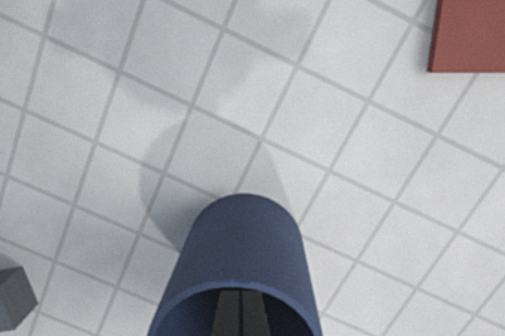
Q1. How far above or below the gripper's pointing line is the mug in the wrist camera image (m)?
A1. up by 0.001m

Q2. For the tile located at <492, 20>, what's the left/right correction for the gripper (m)?
A2. right by 0.126m

Q3. Along the gripper's pointing direction, would the mug lie beyond a 0.094m advance? Answer yes or no.
A3. no

Q4. In the end effector frame, what up/down move lines me up with the tile located at <492, 20> (m)?
A4. up by 0.097m

